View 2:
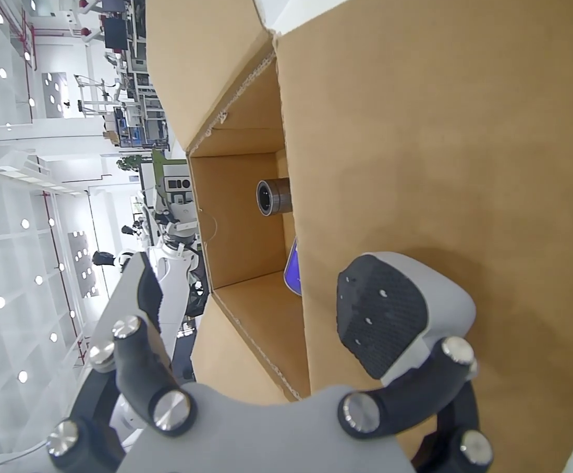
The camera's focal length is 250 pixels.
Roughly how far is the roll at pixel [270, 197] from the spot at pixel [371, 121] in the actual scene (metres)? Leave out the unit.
0.247

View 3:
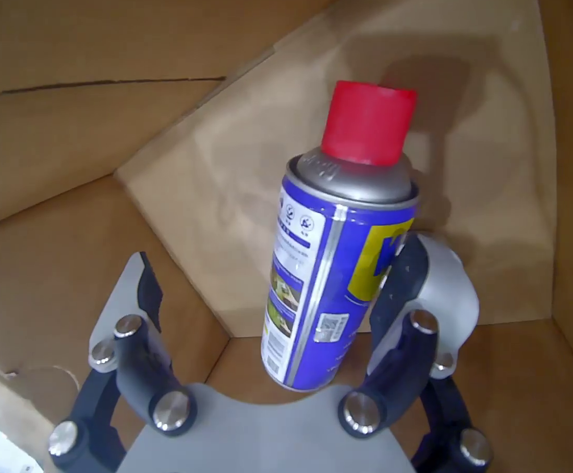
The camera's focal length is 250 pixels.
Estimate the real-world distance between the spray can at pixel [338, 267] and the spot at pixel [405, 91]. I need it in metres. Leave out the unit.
0.071

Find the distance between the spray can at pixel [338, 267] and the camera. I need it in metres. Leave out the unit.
0.109

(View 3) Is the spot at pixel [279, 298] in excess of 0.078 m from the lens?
yes

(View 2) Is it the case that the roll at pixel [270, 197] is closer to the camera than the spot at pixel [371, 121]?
no

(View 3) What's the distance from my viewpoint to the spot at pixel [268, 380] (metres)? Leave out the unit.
0.228

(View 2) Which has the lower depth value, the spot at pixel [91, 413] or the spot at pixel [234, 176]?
spot at pixel [91, 413]

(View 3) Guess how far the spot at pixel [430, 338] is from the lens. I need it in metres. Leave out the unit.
0.073

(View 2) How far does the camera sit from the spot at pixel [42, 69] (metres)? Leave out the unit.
5.207

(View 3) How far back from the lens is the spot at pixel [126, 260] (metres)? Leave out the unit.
0.212

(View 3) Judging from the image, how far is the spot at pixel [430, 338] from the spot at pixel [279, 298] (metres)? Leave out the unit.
0.077

